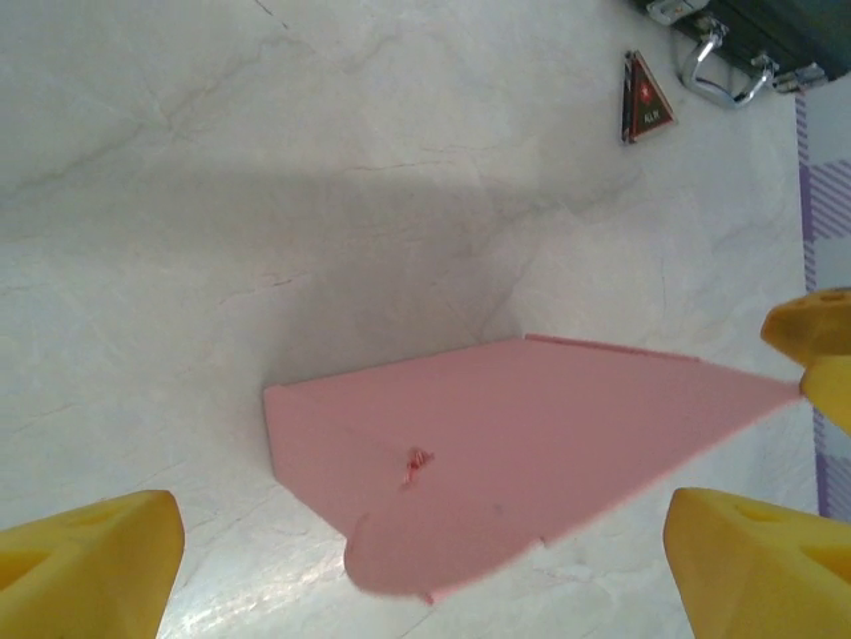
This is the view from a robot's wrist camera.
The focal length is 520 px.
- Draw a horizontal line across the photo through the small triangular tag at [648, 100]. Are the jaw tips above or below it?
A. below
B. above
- A
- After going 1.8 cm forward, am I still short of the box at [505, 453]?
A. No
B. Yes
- B
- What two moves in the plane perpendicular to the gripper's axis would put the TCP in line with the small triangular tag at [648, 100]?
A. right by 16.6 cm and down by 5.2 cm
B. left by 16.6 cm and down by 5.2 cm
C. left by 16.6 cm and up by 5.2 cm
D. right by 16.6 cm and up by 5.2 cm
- D
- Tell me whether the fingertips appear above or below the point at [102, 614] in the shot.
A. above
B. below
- A
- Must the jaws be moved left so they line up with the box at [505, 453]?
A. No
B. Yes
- A
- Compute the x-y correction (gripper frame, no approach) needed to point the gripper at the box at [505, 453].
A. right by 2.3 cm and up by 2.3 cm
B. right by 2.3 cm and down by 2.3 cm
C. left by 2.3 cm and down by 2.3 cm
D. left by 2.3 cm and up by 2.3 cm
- B
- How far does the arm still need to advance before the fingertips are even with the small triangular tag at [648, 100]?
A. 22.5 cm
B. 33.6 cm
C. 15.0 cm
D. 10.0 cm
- B
